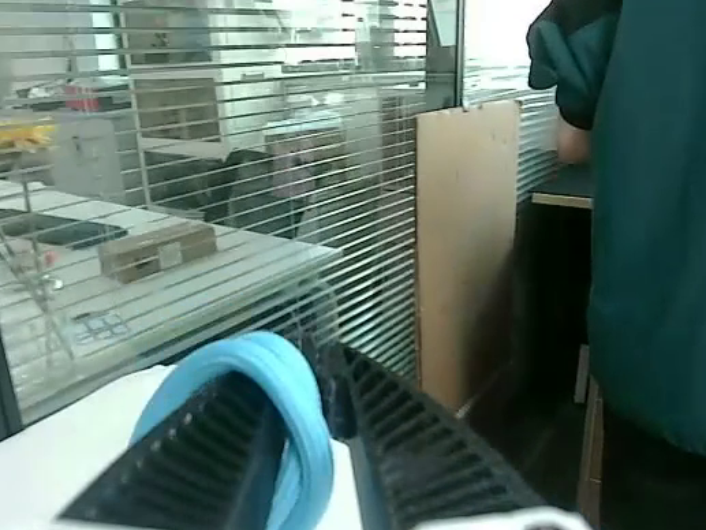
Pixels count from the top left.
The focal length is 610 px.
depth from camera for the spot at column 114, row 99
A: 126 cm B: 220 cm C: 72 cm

C

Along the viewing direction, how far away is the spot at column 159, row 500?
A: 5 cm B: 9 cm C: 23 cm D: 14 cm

B

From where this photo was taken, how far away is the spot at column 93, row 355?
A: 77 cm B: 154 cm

A

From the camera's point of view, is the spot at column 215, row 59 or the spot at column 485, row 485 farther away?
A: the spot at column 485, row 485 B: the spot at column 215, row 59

B

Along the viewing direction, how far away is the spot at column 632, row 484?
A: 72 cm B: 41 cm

A

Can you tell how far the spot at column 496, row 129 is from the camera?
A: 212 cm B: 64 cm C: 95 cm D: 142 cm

D

